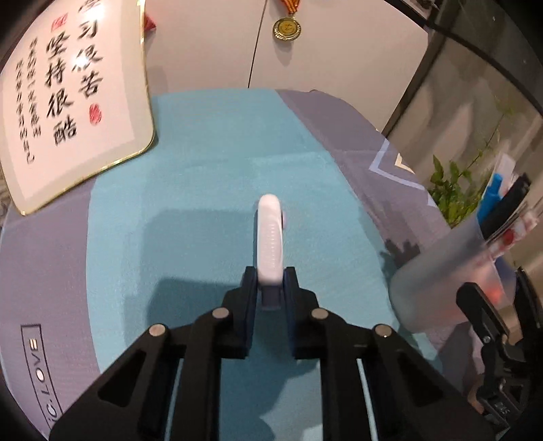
> Is the width of the white tape roller shorter than 0.03 m?
Yes.
> camera frame: the location of the teal cloth at (x=210, y=190) relative to the white tape roller at (x=270, y=237), as left/right, up/down, forward/back distances? Give it in m.
0.050 m left / 0.036 m up / 0.037 m forward.
